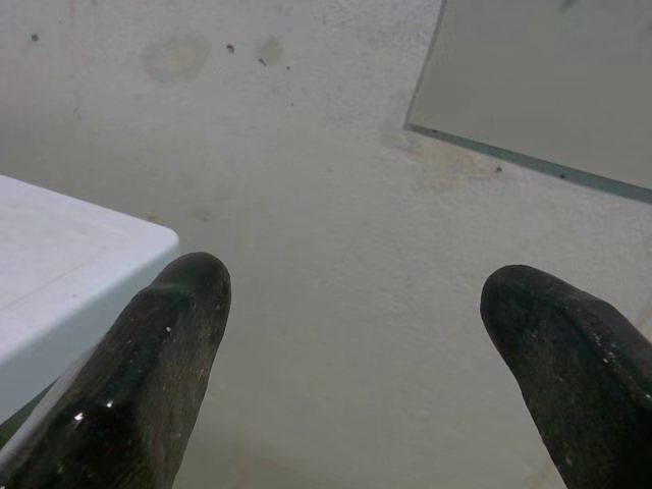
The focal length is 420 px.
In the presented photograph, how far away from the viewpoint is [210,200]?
0.477 m

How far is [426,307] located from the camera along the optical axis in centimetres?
45.5

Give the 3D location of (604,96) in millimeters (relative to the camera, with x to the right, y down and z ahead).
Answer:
(220, -120, 331)

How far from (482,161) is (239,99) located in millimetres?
246

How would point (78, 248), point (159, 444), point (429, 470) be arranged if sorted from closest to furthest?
point (159, 444) → point (78, 248) → point (429, 470)

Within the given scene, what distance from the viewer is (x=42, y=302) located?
0.860ft

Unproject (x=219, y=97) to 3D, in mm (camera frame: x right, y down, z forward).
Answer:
(-114, -153, 425)

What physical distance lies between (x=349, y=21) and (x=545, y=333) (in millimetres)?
358

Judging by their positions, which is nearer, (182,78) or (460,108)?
(460,108)

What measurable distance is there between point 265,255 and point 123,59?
0.260 metres

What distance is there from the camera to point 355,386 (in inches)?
20.79

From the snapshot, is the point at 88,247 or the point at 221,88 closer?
the point at 88,247

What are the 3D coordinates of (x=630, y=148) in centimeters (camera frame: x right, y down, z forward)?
(24.7, -8.0, 33.9)

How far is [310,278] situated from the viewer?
0.482 metres

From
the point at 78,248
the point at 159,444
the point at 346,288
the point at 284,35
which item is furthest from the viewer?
the point at 346,288

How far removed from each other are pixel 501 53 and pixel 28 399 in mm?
410

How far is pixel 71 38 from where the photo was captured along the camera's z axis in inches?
17.54

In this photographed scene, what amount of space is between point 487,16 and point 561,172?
0.480ft

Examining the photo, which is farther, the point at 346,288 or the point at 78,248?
the point at 346,288

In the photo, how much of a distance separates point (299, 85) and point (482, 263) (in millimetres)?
253

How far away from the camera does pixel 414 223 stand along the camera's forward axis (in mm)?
421

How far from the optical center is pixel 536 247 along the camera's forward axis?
0.395 m

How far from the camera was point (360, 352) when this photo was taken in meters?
0.504
